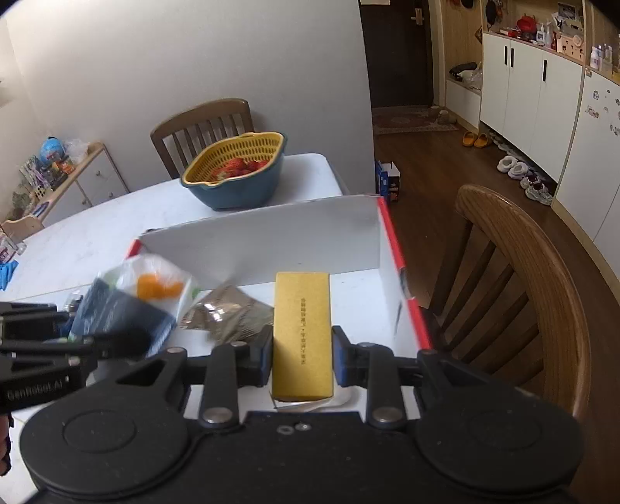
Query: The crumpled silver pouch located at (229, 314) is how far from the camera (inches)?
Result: Roughly 11.2 inches from the viewpoint.
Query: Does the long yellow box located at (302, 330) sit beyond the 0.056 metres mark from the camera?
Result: Yes
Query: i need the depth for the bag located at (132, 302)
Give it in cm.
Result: About 16.4 centimetres from the camera.
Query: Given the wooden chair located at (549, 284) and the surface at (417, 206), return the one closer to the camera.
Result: That would be the wooden chair located at (549, 284).
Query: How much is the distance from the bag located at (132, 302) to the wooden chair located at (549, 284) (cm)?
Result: Looks like 43.6 centimetres.
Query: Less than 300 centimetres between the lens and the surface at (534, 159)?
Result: Yes
